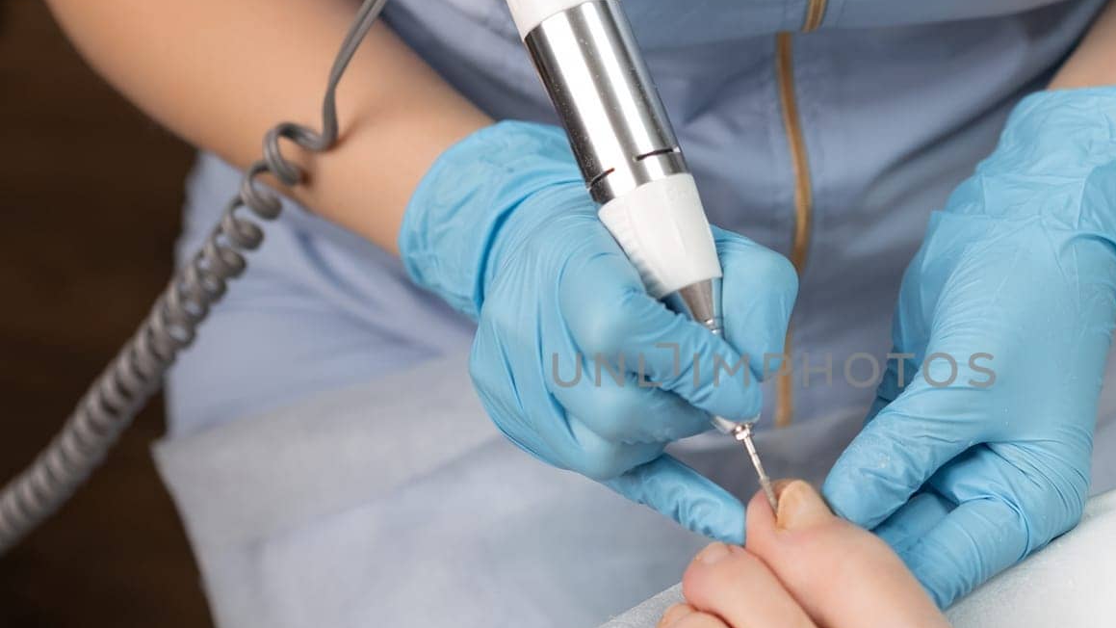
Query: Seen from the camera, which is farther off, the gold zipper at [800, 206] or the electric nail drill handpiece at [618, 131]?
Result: gold zipper
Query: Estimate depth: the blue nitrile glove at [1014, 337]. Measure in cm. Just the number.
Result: 63.1
